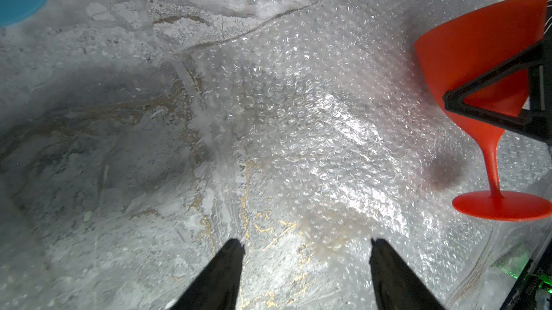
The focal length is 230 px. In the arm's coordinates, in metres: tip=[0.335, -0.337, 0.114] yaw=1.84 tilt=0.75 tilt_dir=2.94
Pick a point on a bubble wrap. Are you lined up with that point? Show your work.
Bubble wrap: pixel (356, 163)
Spot straight below the gripper: (262, 216)
Gap right in the picture ≈ 0.088 m
Gap up in the picture ≈ 0.041 m
Picture right, in the arm's axes = (cos(yaw), sin(yaw)) = (cos(1.84), sin(1.84)) = (-0.266, 0.964)
Picture up, in the arm's axes = (-sin(yaw), cos(yaw)) = (-0.964, -0.266)
Move = gap right × picture right + gap up × picture up = 0.088 × (-0.266, 0.964) + 0.041 × (-0.964, -0.266) = (-0.063, 0.074) m
New position = tip + move = (0.335, -0.337) + (-0.063, 0.074) = (0.272, -0.263) m
Distance to move = √((-0.063)² + 0.074²) = 0.097 m
Lined up (within 0.02 m)? 0.097 ≥ 0.02, so no
